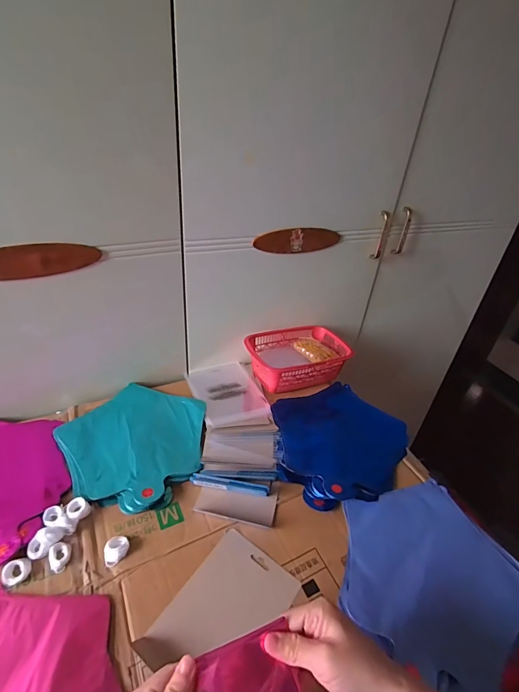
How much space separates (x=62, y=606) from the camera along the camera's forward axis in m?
0.404

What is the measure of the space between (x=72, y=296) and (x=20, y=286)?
79 mm

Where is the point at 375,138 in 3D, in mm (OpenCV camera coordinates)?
(244, -436, 752)

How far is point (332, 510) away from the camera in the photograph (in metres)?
0.531

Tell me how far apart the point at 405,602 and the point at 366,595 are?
4.8cm

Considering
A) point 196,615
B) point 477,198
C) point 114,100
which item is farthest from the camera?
point 477,198

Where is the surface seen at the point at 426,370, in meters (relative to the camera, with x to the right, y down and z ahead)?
(0.643, 0.094, 1.375)

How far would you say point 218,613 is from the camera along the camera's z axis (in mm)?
420

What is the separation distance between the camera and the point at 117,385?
28.13 inches

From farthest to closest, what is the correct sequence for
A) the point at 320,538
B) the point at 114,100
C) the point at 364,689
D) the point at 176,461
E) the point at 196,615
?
1. the point at 114,100
2. the point at 176,461
3. the point at 320,538
4. the point at 196,615
5. the point at 364,689

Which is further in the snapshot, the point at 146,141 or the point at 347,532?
the point at 146,141

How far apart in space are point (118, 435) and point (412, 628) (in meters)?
0.496

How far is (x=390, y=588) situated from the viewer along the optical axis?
17.82 inches

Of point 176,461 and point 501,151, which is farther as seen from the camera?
point 501,151

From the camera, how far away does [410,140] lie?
27.99 inches

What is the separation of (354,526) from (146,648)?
29.6 cm

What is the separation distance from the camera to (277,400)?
0.718 meters

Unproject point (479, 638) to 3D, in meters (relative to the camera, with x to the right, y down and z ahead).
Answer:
(0.261, 0.347, 0.423)

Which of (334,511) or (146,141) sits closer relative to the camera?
(334,511)

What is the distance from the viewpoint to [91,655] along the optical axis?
371 mm

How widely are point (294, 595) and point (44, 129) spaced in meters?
0.815

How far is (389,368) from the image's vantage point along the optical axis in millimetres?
1468
